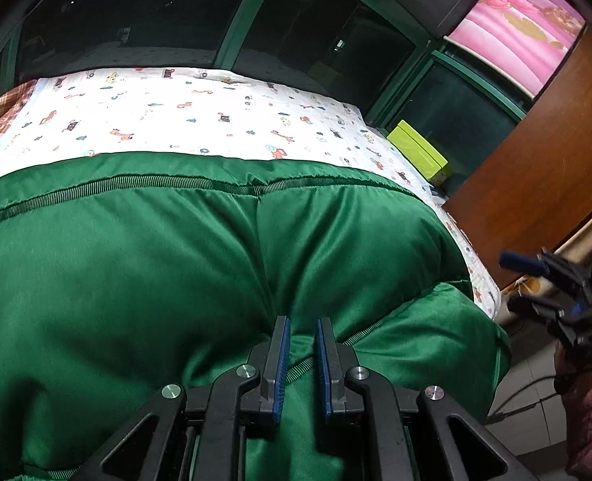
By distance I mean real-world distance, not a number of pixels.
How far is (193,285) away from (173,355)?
0.104 feet

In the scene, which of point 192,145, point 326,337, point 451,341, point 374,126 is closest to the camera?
point 326,337

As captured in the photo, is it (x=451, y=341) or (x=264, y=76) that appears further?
(x=264, y=76)

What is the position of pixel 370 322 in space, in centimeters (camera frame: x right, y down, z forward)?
(4.5, 4.9, 13.7)

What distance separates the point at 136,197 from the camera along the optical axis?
10.3cm

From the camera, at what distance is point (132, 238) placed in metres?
0.09

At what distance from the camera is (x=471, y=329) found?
14.0 centimetres

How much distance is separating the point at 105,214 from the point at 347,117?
742 mm

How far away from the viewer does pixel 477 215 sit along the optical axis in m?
0.53

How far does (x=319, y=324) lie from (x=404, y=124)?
76.1 cm

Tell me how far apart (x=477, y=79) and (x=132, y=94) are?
38.45 inches

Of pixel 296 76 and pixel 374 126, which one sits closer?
pixel 296 76

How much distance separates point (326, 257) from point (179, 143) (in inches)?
11.67

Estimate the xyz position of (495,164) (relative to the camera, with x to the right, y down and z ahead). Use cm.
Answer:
(51.9, -21.3, 46.7)

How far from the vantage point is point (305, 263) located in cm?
14.1

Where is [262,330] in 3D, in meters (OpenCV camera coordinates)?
(-0.017, 0.045, 0.117)

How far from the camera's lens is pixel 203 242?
0.11 meters

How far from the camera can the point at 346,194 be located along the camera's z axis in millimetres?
174

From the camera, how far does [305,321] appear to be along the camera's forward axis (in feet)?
0.43

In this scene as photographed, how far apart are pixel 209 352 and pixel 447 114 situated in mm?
987

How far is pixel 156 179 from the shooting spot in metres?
0.11

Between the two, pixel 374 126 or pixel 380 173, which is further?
pixel 374 126

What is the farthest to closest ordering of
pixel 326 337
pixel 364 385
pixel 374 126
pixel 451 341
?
pixel 374 126
pixel 451 341
pixel 326 337
pixel 364 385
